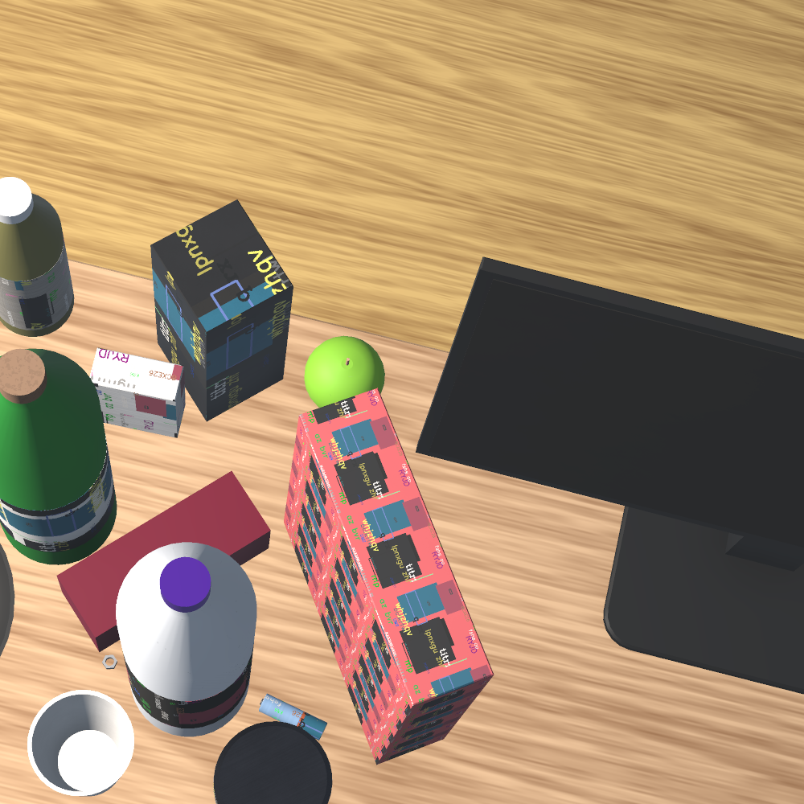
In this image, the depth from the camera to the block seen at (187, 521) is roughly 1.38m.
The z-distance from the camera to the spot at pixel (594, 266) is 2.58m.
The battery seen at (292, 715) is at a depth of 1.39m.
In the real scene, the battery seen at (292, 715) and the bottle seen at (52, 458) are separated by 0.31m, point to point.
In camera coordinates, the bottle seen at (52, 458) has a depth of 1.19m.
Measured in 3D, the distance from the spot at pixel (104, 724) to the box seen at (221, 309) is 0.32m.
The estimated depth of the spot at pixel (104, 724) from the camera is 1.36m.
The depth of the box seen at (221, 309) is 1.29m.
